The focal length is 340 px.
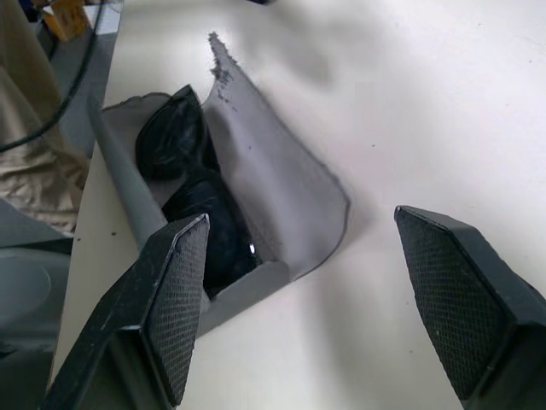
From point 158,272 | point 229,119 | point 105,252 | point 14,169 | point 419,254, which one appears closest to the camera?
point 158,272

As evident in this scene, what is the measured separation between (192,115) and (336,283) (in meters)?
0.128

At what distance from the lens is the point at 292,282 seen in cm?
16.7

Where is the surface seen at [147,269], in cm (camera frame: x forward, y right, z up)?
(6.8, -2.5, -1.3)

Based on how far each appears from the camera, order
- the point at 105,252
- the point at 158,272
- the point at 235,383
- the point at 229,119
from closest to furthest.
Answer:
the point at 158,272 < the point at 235,383 < the point at 105,252 < the point at 229,119

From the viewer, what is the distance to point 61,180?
908 mm

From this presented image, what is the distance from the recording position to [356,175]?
203mm

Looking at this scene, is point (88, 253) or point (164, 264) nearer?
point (164, 264)

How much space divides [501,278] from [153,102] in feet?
0.730

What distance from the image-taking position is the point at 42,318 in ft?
1.010

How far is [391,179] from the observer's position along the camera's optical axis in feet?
0.660

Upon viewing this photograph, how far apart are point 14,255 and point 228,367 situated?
0.900 ft

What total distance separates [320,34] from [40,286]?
34.3cm

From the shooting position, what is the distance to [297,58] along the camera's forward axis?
274mm

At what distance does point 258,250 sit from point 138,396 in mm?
111

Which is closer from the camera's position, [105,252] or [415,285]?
[415,285]

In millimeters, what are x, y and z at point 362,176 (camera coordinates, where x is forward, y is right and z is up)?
(203, 55, 18)

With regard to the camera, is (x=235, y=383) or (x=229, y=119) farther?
(x=229, y=119)

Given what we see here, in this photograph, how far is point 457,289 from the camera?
7.0cm

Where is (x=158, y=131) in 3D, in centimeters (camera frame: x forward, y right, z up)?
(20.7, -6.9, 4.6)

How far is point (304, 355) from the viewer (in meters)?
0.148

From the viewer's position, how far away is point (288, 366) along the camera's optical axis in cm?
14.6
